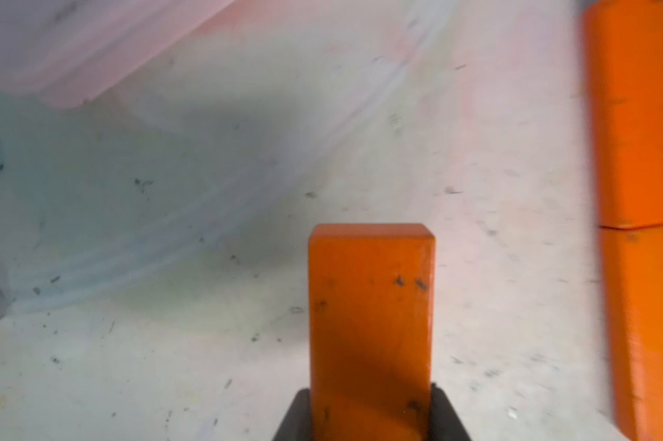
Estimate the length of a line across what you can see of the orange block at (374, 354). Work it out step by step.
Actual span ≈ 2.7 cm
Edges: (310, 354), (431, 354)
Apparent span = 431 − 310 = 121 px
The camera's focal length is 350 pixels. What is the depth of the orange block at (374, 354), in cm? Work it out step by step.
Depth = focal length × actual span ÷ apparent span = 350 × 2.7 ÷ 121 = 7.8 cm
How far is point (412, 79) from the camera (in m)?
0.15
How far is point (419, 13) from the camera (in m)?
0.15
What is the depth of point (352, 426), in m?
0.08
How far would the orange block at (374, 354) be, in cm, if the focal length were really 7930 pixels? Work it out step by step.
Depth = focal length × actual span ÷ apparent span = 7930 × 2.7 ÷ 121 = 177.0 cm
